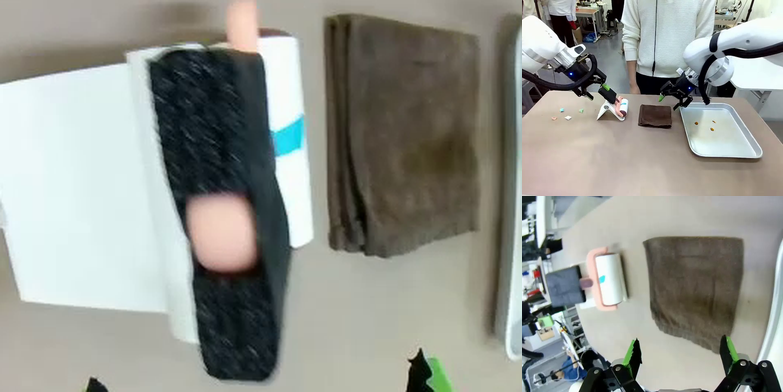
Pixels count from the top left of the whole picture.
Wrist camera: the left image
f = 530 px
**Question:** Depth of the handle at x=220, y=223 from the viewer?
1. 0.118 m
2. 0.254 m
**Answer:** 1

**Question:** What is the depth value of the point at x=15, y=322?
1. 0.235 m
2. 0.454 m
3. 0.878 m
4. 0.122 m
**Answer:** 1

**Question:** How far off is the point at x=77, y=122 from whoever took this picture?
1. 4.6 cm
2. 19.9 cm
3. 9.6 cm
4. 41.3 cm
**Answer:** 2

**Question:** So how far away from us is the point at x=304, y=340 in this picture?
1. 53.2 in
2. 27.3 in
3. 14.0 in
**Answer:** 3

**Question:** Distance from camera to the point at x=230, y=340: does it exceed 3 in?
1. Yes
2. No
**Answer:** 1

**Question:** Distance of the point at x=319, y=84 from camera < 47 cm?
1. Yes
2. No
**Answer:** 1

